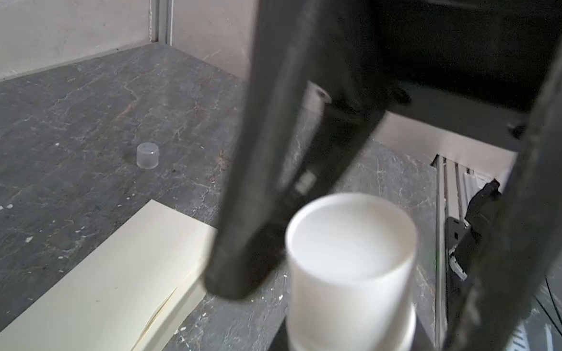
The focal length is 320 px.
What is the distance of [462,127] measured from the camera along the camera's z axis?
3.72 inches

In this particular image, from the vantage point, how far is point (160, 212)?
1.462ft

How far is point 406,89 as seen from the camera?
0.318ft

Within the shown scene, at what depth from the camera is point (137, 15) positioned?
772 mm

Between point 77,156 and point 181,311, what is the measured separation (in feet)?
0.852

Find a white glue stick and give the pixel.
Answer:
(350,296)

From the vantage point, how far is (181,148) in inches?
21.37

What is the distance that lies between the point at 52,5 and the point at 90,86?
14.2cm

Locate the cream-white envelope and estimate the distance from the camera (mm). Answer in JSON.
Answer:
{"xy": [65, 321], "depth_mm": 341}

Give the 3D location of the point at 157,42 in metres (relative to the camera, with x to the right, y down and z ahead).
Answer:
(-0.289, -0.307, 0.844)

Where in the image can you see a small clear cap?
(148, 157)

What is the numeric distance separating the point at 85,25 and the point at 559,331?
0.938 metres

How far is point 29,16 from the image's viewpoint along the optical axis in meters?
0.598

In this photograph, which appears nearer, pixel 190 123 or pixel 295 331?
pixel 295 331

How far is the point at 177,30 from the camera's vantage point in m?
0.834

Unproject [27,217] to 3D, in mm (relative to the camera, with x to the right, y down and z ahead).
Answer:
(-258, 38, 413)

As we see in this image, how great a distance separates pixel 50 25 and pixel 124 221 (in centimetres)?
41.1

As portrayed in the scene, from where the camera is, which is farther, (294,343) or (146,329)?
(146,329)

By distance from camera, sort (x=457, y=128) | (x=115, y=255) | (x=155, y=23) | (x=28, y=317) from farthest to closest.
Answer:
(x=155, y=23), (x=115, y=255), (x=28, y=317), (x=457, y=128)

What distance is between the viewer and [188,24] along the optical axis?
0.814m
